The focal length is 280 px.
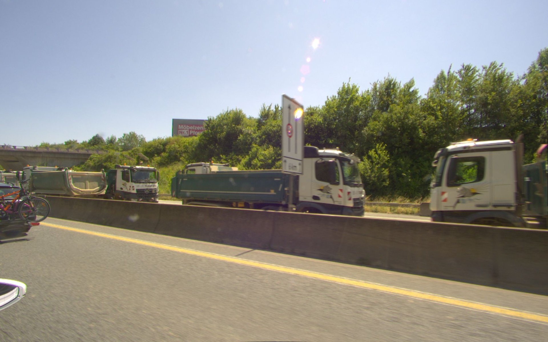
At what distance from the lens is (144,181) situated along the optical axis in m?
20.2

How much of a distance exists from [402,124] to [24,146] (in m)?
82.0

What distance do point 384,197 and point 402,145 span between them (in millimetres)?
7270

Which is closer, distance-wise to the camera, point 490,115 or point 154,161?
point 490,115

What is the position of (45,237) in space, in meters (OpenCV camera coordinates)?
(-6.00, 1.56, 7.35)

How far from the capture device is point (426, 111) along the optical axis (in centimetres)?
3108

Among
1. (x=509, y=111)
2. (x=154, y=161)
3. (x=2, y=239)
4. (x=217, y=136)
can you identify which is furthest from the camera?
(x=154, y=161)

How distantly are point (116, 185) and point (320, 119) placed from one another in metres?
25.9

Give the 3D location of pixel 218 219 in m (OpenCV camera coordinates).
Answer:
(-1.45, 1.08, 7.22)

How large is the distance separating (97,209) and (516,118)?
105 ft

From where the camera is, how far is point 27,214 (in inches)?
271

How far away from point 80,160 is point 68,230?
73.5m

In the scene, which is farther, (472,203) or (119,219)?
(119,219)

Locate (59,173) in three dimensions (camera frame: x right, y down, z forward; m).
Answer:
(-14.56, -0.16, 18.99)

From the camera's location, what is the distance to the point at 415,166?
2816 cm

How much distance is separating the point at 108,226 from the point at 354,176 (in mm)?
8454

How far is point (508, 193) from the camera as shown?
7337 millimetres

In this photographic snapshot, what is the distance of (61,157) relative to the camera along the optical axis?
68.4m

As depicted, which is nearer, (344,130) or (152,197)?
(152,197)

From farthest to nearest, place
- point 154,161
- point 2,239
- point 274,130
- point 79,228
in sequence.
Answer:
point 154,161 → point 274,130 → point 79,228 → point 2,239

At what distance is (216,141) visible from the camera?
49999 mm

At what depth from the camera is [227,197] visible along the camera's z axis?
11.9 metres

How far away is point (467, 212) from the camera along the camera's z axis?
7969 millimetres
